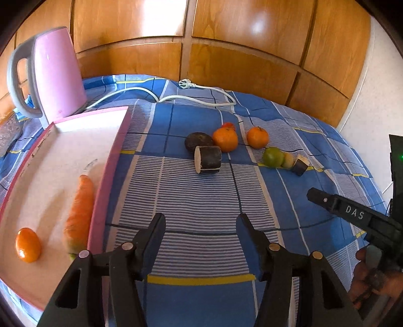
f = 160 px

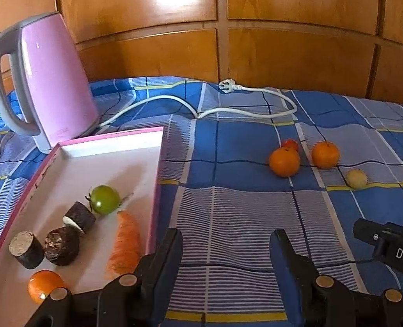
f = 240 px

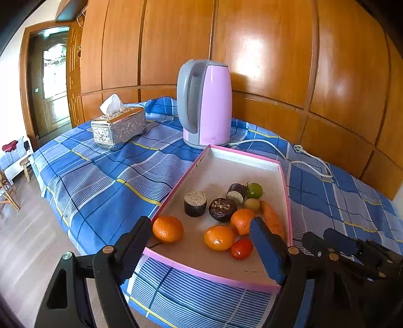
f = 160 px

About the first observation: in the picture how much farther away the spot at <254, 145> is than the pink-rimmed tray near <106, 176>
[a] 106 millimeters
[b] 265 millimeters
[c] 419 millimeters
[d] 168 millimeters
a
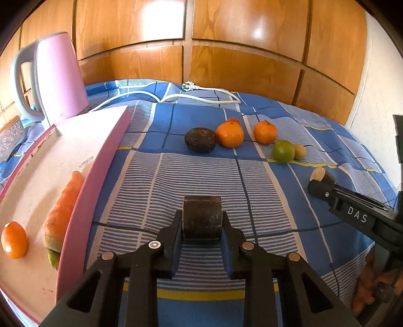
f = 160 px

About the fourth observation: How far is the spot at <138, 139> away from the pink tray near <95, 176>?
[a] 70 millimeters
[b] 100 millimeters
b
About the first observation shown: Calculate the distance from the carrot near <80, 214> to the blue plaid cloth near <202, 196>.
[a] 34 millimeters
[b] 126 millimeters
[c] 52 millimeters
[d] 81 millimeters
b
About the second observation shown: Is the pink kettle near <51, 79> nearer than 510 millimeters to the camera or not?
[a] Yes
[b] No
a
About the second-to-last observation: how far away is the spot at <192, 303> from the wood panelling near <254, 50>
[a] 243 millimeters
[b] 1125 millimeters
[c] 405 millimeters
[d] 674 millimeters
d
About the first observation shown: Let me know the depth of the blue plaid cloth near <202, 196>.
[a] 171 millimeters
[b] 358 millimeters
a
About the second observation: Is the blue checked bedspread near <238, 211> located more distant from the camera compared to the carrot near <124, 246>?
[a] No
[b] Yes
b
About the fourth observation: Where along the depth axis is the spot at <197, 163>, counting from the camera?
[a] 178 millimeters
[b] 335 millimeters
a
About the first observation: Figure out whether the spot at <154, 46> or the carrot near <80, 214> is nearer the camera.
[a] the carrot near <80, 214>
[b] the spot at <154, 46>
a
